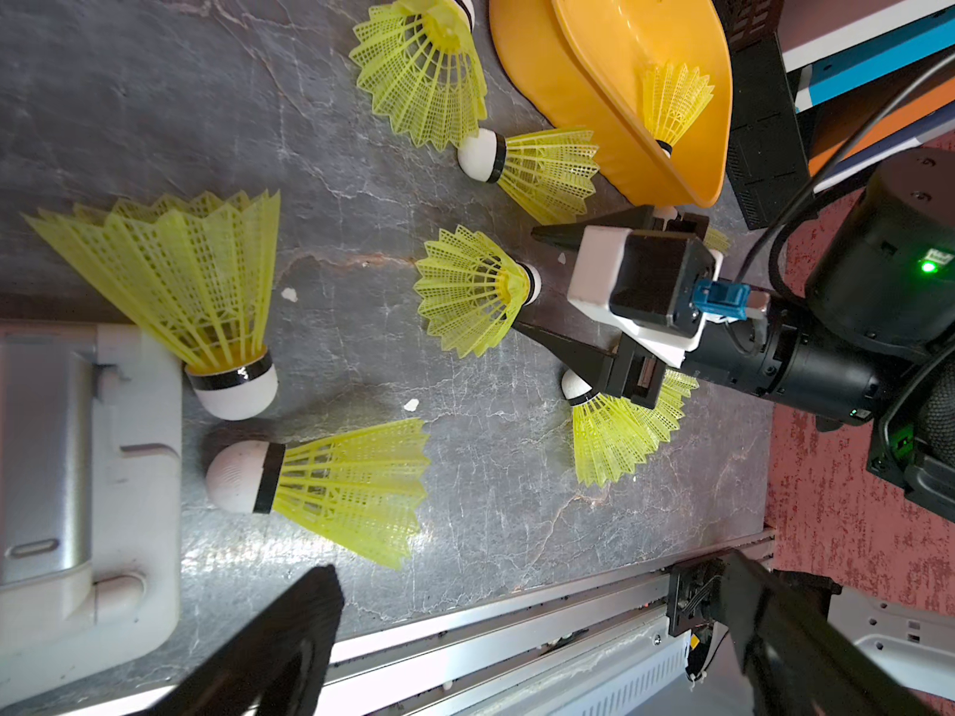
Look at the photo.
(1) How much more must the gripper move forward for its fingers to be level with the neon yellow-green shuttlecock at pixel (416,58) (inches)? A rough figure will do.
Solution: 8
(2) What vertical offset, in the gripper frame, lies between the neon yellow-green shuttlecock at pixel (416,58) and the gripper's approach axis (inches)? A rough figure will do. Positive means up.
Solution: +5
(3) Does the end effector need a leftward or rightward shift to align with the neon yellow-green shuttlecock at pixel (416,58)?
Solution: left
